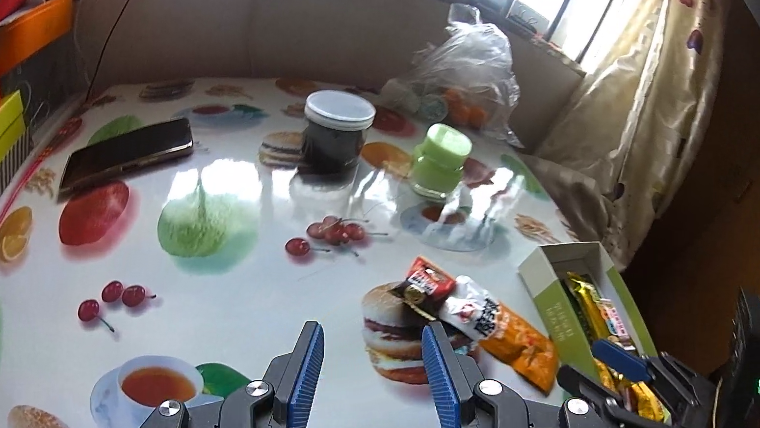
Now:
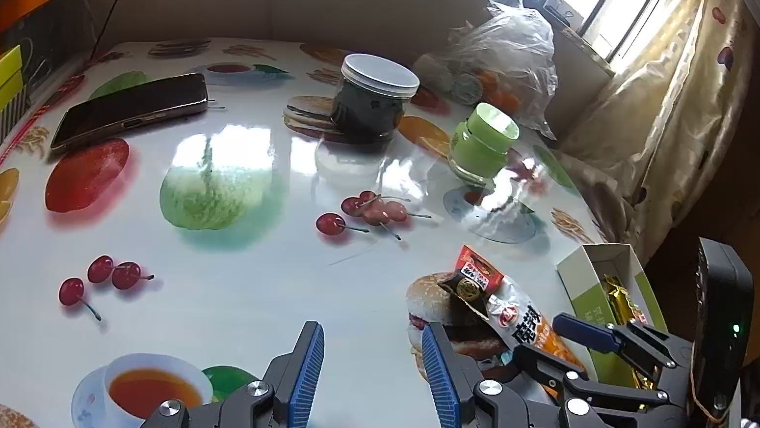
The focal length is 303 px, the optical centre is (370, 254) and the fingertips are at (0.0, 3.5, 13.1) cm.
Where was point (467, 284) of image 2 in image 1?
[413, 290]
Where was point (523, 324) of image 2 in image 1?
[482, 317]
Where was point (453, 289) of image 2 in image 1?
[402, 295]
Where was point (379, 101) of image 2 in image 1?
[339, 134]
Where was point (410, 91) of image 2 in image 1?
[366, 123]
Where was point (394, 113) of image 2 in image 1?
[355, 143]
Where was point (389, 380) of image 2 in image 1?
[347, 373]
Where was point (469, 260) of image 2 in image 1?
[420, 269]
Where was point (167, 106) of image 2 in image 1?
[158, 150]
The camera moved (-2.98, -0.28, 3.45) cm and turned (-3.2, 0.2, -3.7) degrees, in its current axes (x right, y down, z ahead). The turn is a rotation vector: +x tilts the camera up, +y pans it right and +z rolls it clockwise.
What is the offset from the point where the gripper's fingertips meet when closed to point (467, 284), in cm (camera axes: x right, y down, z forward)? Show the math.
Match in image 1: (413, 290)
Lens distortion: small
Corrected for the turn = (413, 290) rotated by (3.2, -0.2, 3.7) degrees = (410, 276)
Parallax in x = 410 − 467 = -57 px
Pixels from centre = 410 − 370 = 40 px
Depth = (focal length × move right − pixels from centre × move ahead) ÷ parallax = (303 × (-2.98) − 40 × 3.45) ÷ (-57) = (-902.94 − 138) ÷ (-57) = -1040.94 ÷ (-57) = 18.3 cm
Right of the camera ≈ 6.1 cm
Down from the camera ≈ 1.9 cm
From the fingertips = (right, down, depth) − fingertips = (6.1, 1.9, 18.3) − (0.0, 3.5, 13.1) = (6.1, -1.6, 5.2) cm
Would the fingertips close on that exact spot? no
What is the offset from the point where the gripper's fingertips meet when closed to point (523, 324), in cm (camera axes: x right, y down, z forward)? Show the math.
Match in image 1: (482, 317)
Lens distortion: too large to triangulate
Estimated depth ≈ 18.5 cm
Right of the camera ≈ 10.5 cm
Down from the camera ≈ 4.8 cm
From the fingertips = (right, down, depth) − fingertips = (10.5, 4.8, 18.5) − (0.0, 3.5, 13.1) = (10.5, 1.3, 5.4) cm
Would the fingertips close on that exact spot? no
